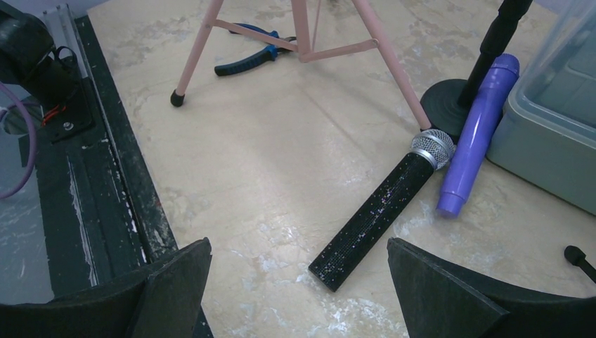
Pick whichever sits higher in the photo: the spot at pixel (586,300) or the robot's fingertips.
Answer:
The robot's fingertips
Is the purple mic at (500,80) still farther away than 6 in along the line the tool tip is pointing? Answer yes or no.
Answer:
Yes
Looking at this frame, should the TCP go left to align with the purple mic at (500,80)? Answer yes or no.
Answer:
No
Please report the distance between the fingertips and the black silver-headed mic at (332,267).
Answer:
7.3 in
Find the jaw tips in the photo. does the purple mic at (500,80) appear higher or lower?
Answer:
Higher
